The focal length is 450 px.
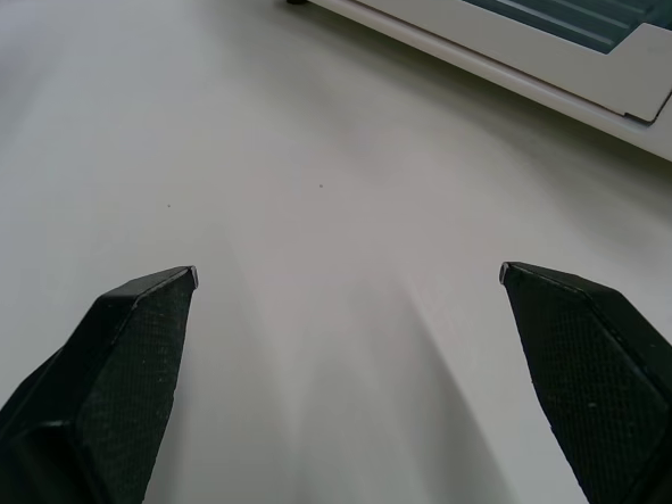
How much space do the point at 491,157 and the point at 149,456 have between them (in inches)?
6.72

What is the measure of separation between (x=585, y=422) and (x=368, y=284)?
0.085 meters

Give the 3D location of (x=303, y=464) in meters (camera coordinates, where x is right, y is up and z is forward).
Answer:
(-0.008, -0.053, 0.112)

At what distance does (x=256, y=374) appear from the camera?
12.8 centimetres

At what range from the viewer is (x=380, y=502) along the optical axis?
0.107 metres

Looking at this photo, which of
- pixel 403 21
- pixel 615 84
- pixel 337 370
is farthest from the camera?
pixel 403 21

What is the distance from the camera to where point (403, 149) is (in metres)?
0.197

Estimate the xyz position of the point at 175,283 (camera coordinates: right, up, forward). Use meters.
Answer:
(-0.032, -0.006, 0.089)

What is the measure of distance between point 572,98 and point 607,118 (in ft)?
0.050

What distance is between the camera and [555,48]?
6.54 inches

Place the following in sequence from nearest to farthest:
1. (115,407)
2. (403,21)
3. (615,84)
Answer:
(115,407), (615,84), (403,21)

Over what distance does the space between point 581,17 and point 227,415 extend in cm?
21.5

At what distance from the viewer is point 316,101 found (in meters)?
0.222

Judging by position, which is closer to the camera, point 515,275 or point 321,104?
point 515,275

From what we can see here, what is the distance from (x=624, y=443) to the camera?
6.3 cm

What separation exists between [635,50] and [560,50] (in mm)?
25

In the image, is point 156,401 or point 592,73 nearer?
point 156,401

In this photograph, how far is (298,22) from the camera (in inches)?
10.87

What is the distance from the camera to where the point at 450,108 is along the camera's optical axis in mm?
215

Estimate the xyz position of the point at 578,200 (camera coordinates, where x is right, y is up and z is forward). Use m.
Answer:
(0.094, 0.020, 0.175)

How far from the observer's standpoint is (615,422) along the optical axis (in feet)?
0.212

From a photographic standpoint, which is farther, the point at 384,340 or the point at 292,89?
the point at 292,89

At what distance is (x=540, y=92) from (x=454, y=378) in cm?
11.9
